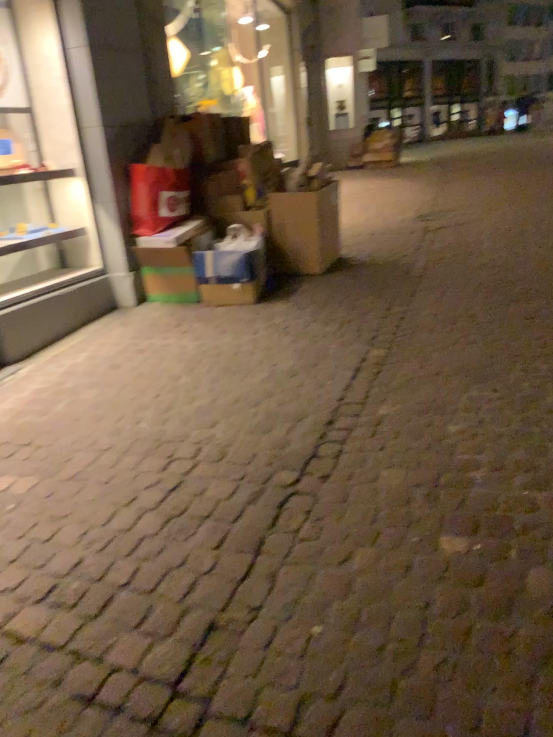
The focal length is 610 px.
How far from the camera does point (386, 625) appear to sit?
157 centimetres

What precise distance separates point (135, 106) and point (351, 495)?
3729mm

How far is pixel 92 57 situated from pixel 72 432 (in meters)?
2.67

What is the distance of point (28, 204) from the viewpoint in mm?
4109

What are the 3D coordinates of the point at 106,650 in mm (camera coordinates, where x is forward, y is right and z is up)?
(1649, -452, -779)

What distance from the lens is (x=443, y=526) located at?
188cm

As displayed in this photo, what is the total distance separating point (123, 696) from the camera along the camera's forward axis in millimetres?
1517

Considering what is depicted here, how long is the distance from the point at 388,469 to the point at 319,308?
1.98 meters

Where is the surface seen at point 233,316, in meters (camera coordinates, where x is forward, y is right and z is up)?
(4.07, -0.28, 0.29)

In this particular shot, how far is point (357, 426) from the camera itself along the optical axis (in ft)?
8.41

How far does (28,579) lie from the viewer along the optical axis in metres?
1.94

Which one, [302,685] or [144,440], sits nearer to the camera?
[302,685]

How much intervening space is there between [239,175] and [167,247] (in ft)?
2.92

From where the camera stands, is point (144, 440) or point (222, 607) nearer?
point (222, 607)

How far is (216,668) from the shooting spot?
5.11ft

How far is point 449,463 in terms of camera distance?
86.1 inches

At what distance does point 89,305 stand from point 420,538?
10.5 feet

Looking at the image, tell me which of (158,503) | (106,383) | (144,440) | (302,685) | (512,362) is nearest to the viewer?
(302,685)

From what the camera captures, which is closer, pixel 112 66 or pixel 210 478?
pixel 210 478

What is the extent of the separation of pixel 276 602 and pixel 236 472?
0.70 meters

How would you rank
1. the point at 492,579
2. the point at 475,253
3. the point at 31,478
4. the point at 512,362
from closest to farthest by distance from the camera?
the point at 492,579 < the point at 31,478 < the point at 512,362 < the point at 475,253

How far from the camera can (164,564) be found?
1.93m

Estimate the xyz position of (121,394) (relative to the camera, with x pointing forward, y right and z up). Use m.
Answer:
(3.10, -0.78, -0.17)
